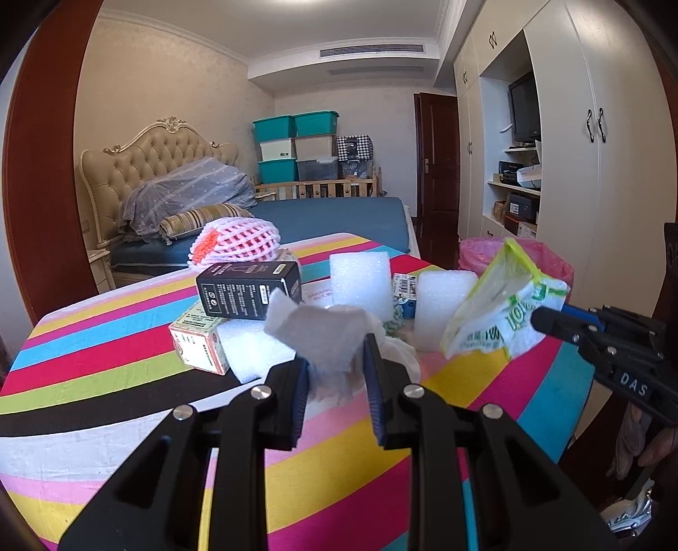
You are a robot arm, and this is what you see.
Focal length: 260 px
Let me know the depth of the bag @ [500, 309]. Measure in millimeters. 130 mm
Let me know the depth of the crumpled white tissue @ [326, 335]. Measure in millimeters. 108 mm
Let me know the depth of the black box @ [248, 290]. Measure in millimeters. 193 mm
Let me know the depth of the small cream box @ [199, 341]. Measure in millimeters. 197 mm
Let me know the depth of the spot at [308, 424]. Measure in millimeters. 170 mm
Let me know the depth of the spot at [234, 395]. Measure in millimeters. 192 mm
